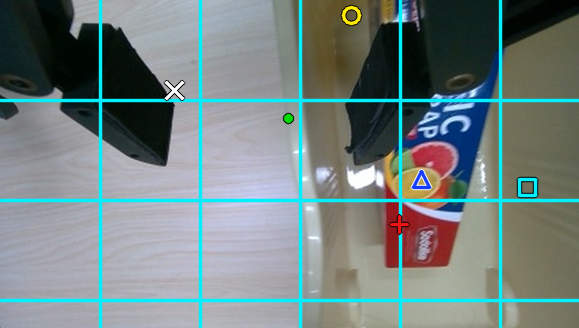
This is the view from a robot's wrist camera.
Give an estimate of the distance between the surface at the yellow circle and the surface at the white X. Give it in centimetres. 21.0
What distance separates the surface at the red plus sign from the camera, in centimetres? 20.8
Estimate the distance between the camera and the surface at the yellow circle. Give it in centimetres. 29.2
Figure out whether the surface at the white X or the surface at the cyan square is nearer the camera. surface at the cyan square
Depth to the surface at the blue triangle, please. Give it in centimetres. 19.1
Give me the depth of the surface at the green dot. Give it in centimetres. 15.5
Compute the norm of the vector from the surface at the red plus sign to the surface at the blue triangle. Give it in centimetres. 3.8
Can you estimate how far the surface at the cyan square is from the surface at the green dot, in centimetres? 19.9
